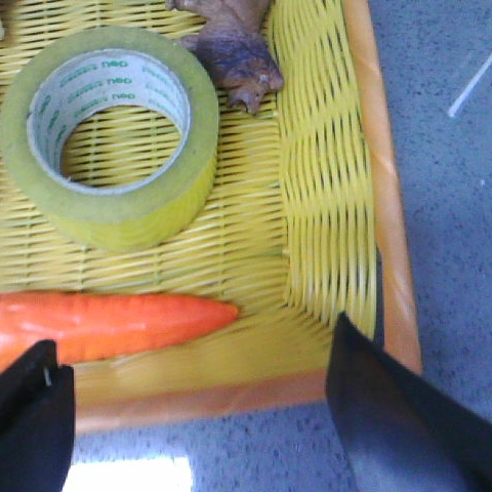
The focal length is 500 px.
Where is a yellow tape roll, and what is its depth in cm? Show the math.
Location: (98, 69)
Opposite edges: (109, 27), (109, 249)
Span in pixels = 249 - 27 = 222 px
Actual span: about 11.8 cm
Depth = focal length * actual span / span in pixels = 500 * 11.8 / 222 = 26.6 cm
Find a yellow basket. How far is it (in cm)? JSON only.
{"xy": [291, 228], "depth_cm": 27.9}
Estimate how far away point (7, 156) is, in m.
0.248
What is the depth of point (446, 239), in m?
0.287
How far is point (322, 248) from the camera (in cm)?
25.5
